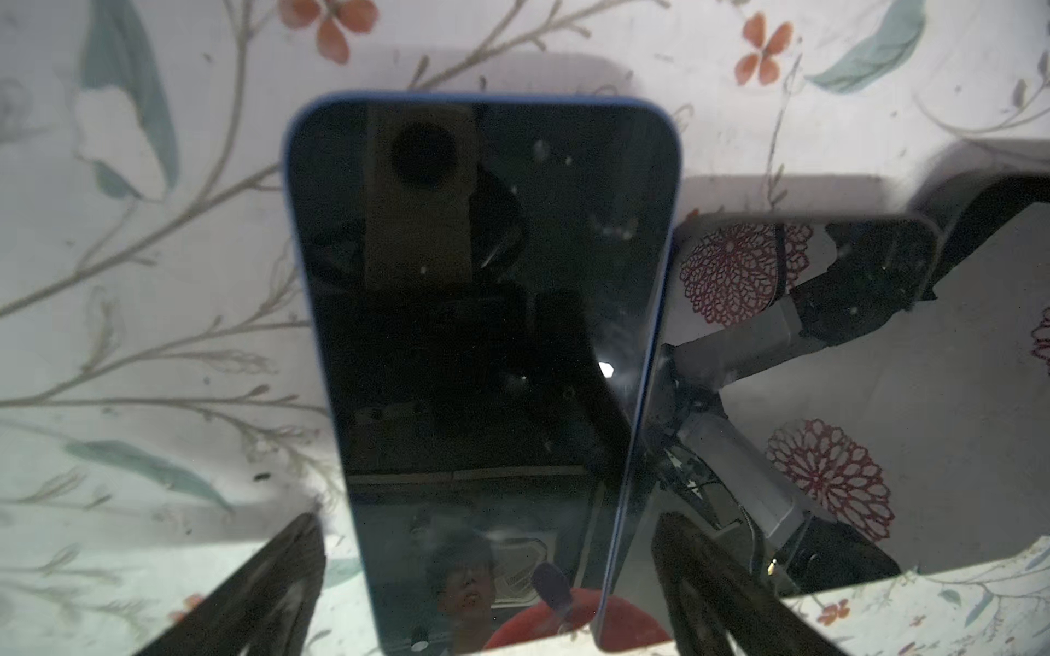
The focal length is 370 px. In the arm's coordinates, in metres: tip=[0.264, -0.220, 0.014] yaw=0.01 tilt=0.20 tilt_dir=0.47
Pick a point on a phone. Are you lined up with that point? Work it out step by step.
Phone: pixel (486, 454)
Where the gripper would land: (497, 520)
Gap right in the picture ≈ -0.003 m
Gap up in the picture ≈ 0.021 m
Picture right, in the arm's axes = (cos(yaw), sin(yaw)) = (cos(0.01), sin(0.01)) = (1.000, 0.010)
Picture up, in the arm's axes = (-sin(yaw), cos(yaw)) = (-0.010, 1.000)
Move = gap right · picture right + gap up · picture up = -0.003 · (1.000, 0.010) + 0.021 · (-0.010, 1.000) = (-0.003, 0.021) m
Target = tip + move = (0.264, -0.220) + (-0.003, 0.021) = (0.261, -0.199) m
Length of the move = √((-0.003)² + 0.021²) = 0.021 m
Lined up (within 0.02 m)? 0.021 ≥ 0.02, so no
